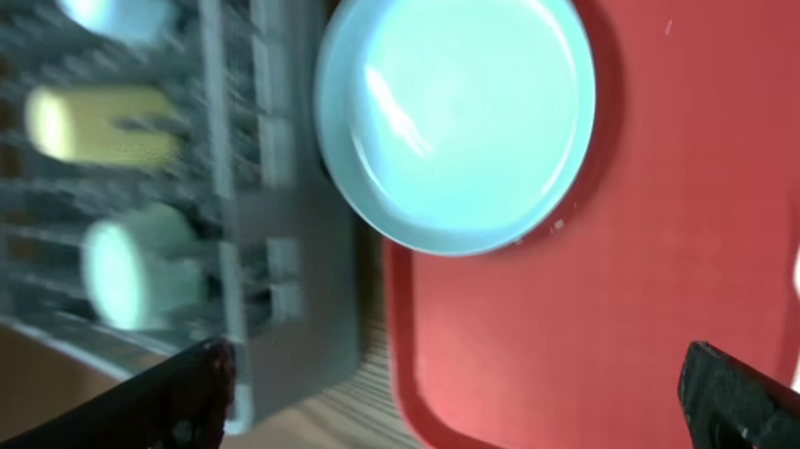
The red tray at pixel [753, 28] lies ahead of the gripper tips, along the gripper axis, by 6 in.
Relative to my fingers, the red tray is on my right.
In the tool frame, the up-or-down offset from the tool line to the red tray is 2 in up.
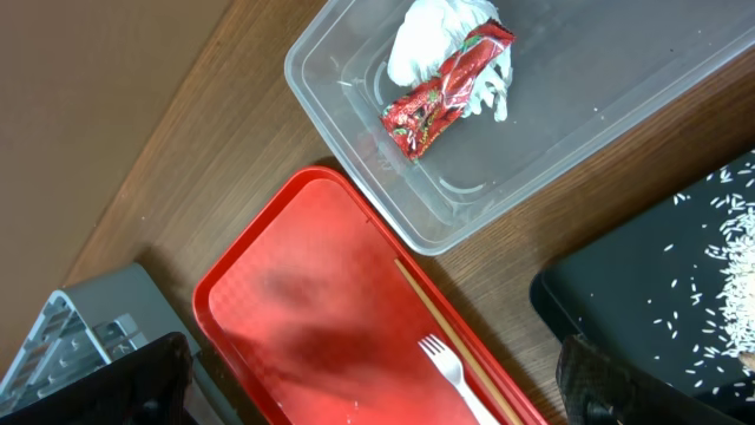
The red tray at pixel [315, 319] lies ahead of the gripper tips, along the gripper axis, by 11 in.
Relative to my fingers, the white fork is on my right.
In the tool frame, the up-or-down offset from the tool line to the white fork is 9 in down.
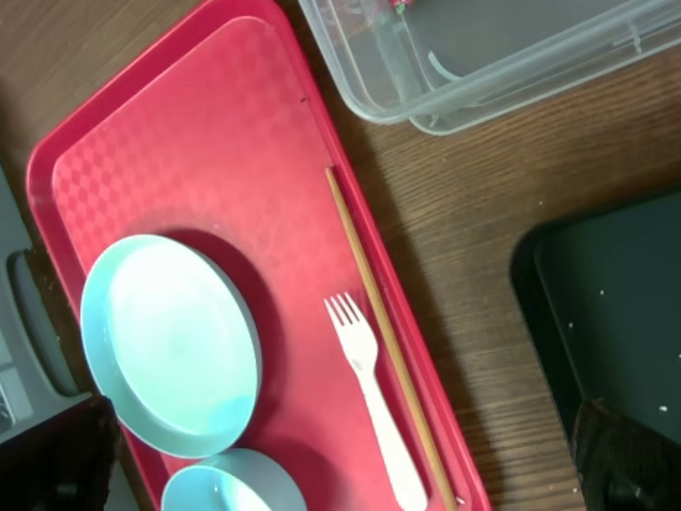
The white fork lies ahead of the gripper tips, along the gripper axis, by 8 in.
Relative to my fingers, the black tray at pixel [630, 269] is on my right.
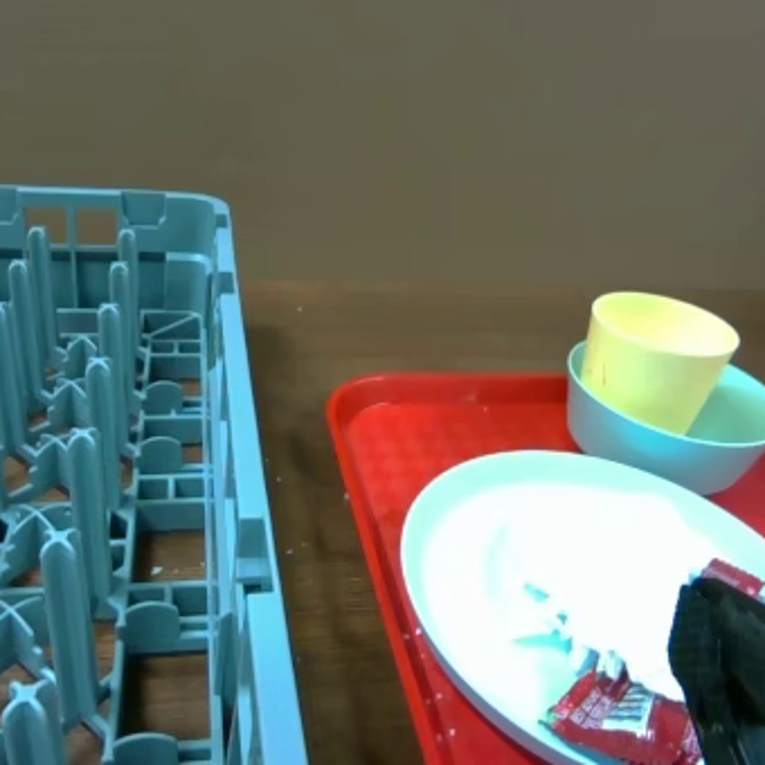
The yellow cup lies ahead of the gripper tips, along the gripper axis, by 12 in.
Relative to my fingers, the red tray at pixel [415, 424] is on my right.
